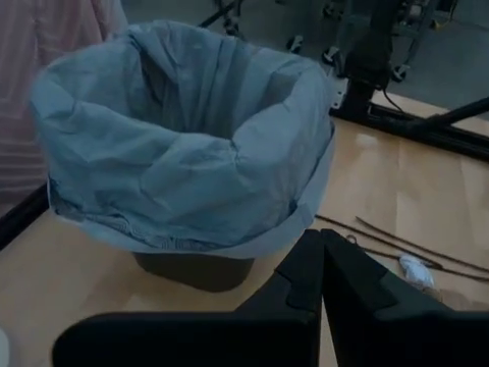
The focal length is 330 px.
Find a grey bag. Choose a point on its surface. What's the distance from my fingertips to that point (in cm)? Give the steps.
Where the fingertips would meet: pixel (324, 244), depth ≈ 11.0 cm
Grey bag: pixel (237, 158), depth ≈ 20.2 cm
Forward = object depth − fingertip depth = 20.2 − 11.0 = 9.2 cm
Right of the fingertips ≈ -4.4 cm
Down from the fingertips ≈ -3.6 cm
Distance = √(forward² + right² + down²) = √(9.2² + (-4.4)² + (-3.6)²) = 10.8 cm
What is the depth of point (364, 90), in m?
0.674
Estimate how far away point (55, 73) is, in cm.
23.6
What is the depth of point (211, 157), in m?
0.203
